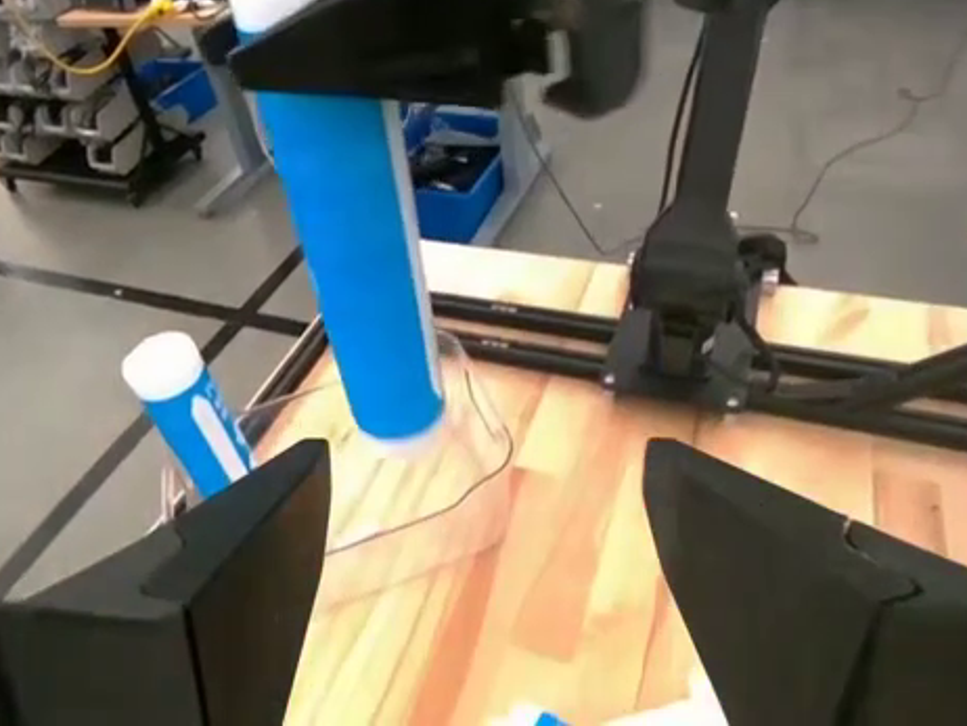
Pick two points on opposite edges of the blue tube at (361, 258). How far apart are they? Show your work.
True span ~ 4.3 cm
Opposite edges: (313, 273), (418, 242)
Span in the image = sqrt((418 - 313)**2 + (273 - 242)**2) = 109 px
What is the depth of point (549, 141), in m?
2.727
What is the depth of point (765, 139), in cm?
253.5
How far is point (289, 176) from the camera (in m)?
0.243
